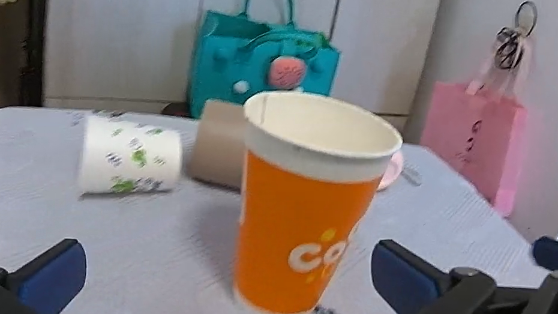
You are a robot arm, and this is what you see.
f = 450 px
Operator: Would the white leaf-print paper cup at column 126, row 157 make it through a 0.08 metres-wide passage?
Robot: yes
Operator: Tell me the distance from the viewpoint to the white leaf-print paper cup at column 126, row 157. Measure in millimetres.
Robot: The camera is 352 millimetres from the white leaf-print paper cup at column 126, row 157.
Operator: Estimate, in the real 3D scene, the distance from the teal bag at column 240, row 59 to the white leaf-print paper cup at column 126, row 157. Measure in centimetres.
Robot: Best guess: 56.3 centimetres.
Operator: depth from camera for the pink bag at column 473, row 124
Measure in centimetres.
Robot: It's about 97.5 centimetres away.
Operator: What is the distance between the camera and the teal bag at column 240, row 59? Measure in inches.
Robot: I'd say 34.5 inches.
